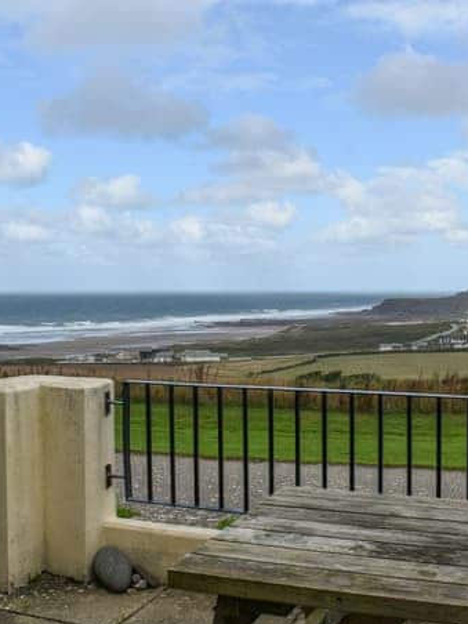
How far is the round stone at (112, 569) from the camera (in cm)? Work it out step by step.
Opposite edges: (112, 546), (112, 592)
True span ≈ 29.4 cm
Span in the image = 592 − 546 = 46 px
Focal length ≈ 770 px
Distance = focal length × true span / span in the image = 770 × 29.4 / 46 = 492.1 cm
